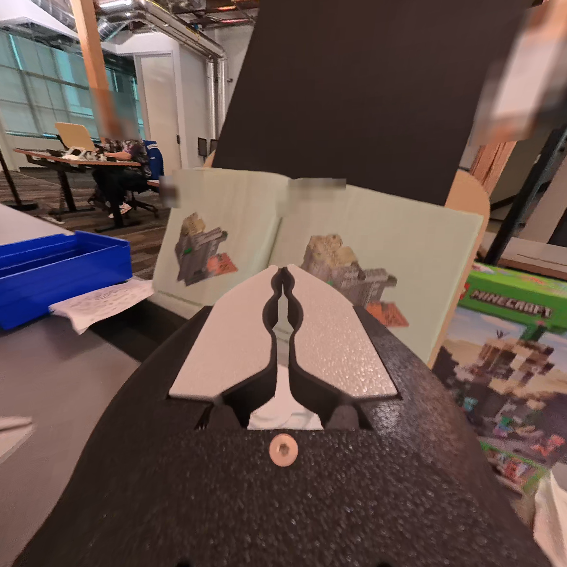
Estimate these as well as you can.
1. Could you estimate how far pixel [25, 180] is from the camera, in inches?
186.1 in.
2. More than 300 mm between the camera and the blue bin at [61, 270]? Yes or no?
Yes.
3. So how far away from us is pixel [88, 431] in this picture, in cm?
32.2 cm.
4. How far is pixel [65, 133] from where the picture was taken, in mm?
2457 mm.
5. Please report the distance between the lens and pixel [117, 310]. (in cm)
45.6 cm.
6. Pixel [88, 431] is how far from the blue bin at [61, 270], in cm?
34.2 cm.
